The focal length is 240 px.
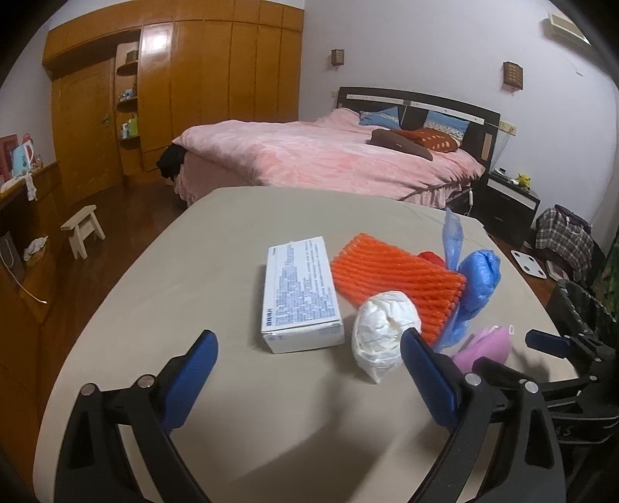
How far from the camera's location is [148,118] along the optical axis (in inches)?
72.50

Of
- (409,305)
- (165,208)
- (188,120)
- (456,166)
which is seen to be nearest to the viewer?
(409,305)

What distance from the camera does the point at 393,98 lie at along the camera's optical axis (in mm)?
1953

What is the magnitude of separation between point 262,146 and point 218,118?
2553mm

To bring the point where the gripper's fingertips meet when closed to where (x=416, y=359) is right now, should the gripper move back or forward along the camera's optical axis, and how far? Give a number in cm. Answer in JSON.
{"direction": "back", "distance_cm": 3.9}

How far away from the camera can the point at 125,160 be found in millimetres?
2058

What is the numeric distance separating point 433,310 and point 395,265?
5.7 centimetres

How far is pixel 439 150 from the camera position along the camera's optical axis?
1.352 metres

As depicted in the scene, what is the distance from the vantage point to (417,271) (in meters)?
0.181

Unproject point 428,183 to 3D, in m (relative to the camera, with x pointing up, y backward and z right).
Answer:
(0.349, -0.895, 0.516)

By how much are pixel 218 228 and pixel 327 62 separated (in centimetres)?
332.3

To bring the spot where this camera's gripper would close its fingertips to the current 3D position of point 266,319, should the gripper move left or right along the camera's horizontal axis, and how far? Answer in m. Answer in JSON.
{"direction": "left", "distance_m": 0.030}

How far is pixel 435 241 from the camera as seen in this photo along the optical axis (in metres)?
0.325

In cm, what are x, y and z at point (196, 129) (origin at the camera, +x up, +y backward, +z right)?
(88.1, -124.2, -73.7)

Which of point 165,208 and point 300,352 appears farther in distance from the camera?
point 165,208

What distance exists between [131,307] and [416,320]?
0.854 feet

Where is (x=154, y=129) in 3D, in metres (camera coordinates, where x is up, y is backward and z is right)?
(1.541, -1.973, -1.777)

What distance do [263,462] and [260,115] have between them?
348.6 cm

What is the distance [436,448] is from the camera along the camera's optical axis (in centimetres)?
10.5

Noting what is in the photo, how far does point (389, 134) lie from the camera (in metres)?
1.026

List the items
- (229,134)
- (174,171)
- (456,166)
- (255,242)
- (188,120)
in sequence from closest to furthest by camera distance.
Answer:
(255,242), (229,134), (456,166), (174,171), (188,120)

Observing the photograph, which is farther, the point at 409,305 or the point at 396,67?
the point at 396,67

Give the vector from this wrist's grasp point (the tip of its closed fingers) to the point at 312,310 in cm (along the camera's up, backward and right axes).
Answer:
(0.2, -3.2, 0.2)

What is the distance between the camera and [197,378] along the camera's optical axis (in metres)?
0.084

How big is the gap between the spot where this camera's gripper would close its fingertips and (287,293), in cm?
5.2

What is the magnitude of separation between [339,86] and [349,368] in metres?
3.242

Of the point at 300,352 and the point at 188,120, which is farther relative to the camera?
the point at 188,120
